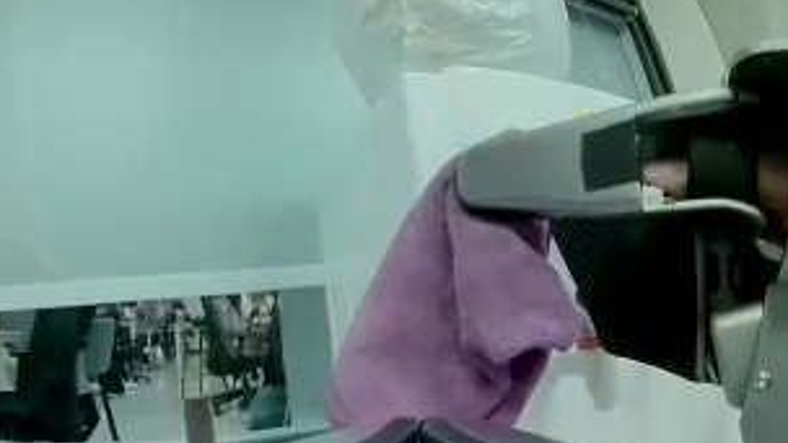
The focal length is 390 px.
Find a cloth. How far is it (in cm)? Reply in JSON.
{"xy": [460, 306], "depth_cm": 14.9}
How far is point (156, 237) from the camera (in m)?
0.731
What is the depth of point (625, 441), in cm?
25.2
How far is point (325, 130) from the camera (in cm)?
92.6
